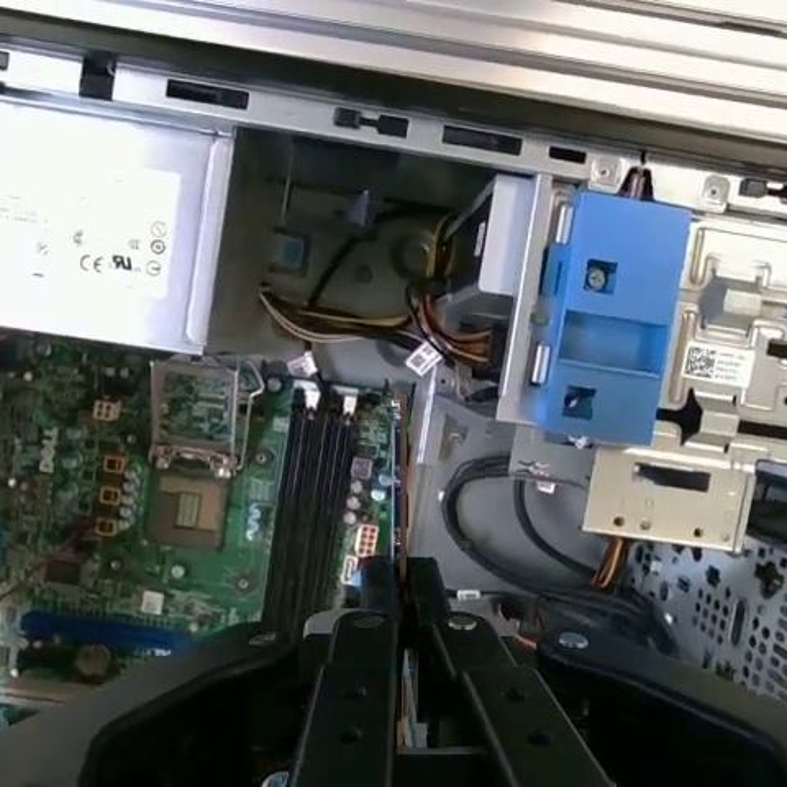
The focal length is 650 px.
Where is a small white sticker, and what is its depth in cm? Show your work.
Pixel: (717, 364)
Endpoints: (686, 358), (752, 370)
Size in the image = √((752 − 686)² + (370 − 358)²) = 67 px
True size ≈ 2.5 cm
Depth = focal length × true size ÷ size in the image = 650 × 2.5 ÷ 67 = 24.3 cm
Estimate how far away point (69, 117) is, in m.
0.220
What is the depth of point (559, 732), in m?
0.080
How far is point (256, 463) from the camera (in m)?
0.375
